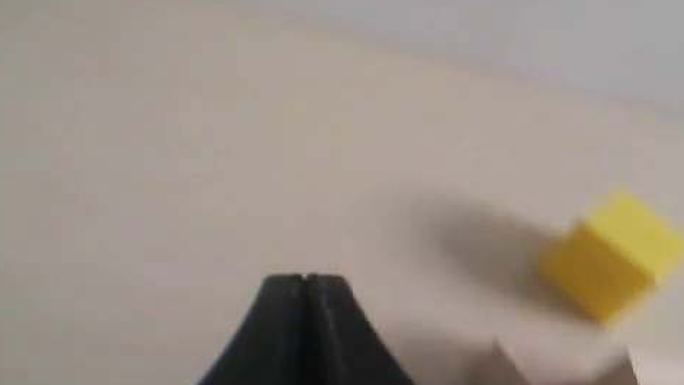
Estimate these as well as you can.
From the camera's view, which way would the yellow cube at (x=620, y=249) have to be slid to move it away from the gripper, left or right? Answer in JSON.
Answer:
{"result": "right"}
Which side of the image is free of the yellow cube at (x=620, y=249), left or right? Answer in JSON.
Answer:
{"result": "left"}
